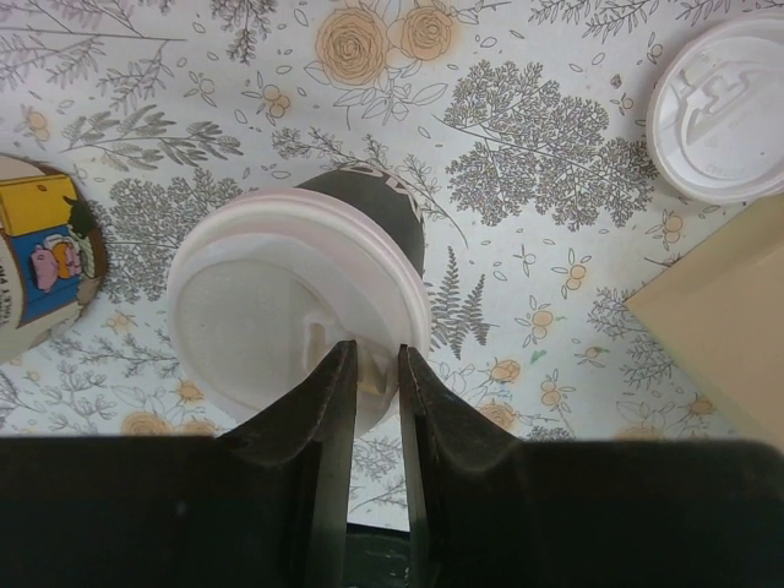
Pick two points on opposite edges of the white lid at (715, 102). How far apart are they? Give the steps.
Actual size ≈ 8.9 cm
Edge pixels: (715, 27), (715, 202)
Apparent size = 202 - 27 = 175 px
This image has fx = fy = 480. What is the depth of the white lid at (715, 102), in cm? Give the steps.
Distance = focal length · actual size / apparent size = 480 · 8.9 / 175 = 24.4 cm
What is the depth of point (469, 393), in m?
0.33
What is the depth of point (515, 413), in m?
0.34
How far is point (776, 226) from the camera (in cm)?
24.7
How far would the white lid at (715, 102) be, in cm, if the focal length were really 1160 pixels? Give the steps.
Distance = focal length · actual size / apparent size = 1160 · 8.9 / 175 = 59.0 cm
